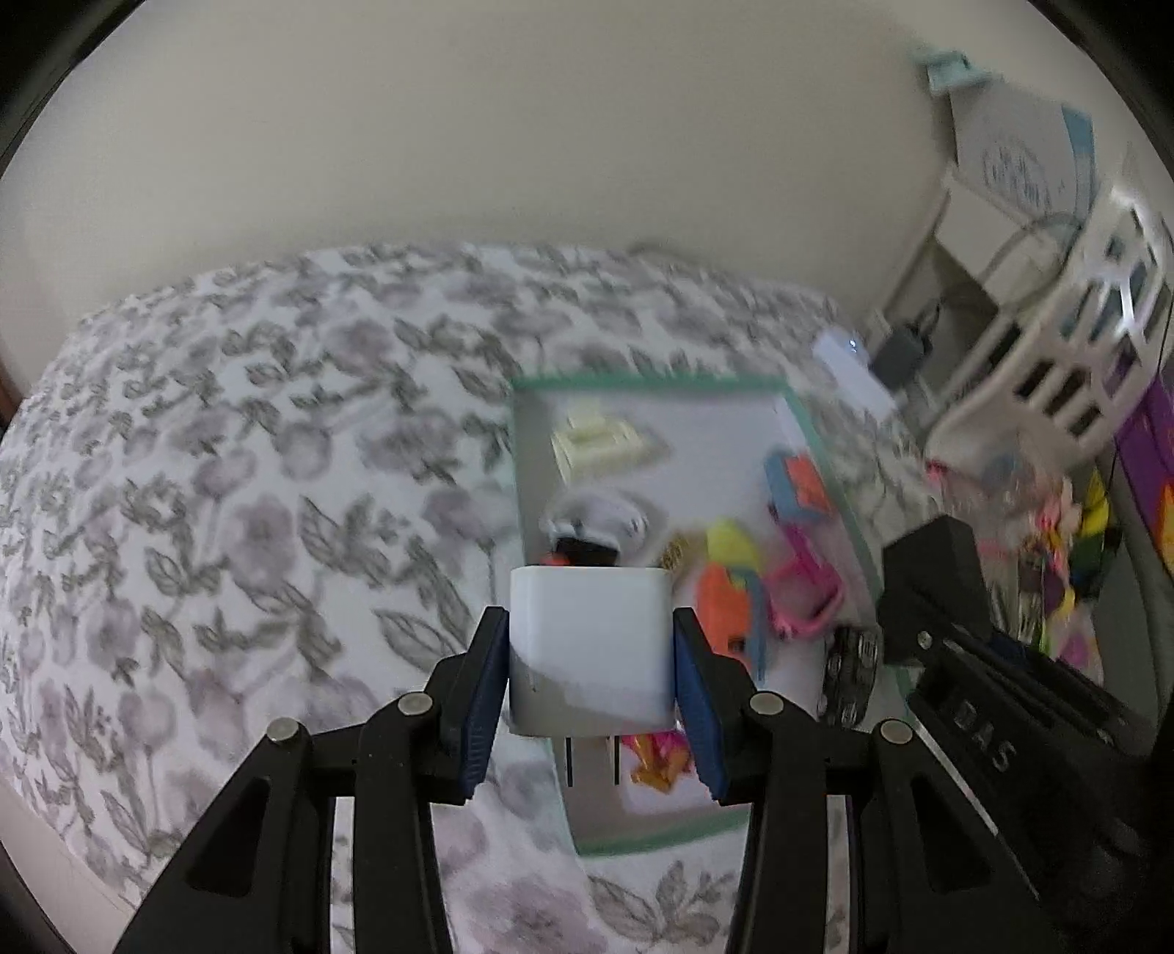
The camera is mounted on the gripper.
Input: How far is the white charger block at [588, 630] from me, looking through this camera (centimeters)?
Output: 10.0 centimeters.
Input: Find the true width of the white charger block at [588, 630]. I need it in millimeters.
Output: 37 millimeters.
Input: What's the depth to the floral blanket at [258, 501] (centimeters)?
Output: 25.0 centimeters.
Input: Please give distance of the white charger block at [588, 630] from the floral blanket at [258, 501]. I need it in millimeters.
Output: 271 millimeters.
